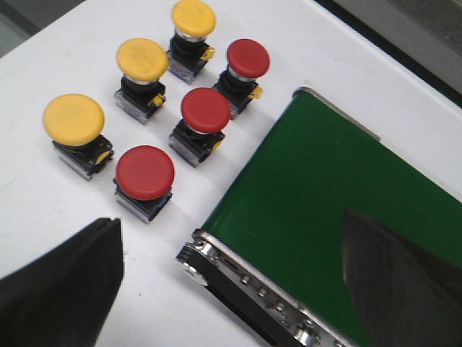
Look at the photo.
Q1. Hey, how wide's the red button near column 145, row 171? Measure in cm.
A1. It's about 3.7 centimetres across.

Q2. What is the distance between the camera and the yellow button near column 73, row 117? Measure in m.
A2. Estimated at 0.237 metres.

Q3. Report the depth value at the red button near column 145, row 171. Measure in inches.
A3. Roughly 9.3 inches from the viewpoint.

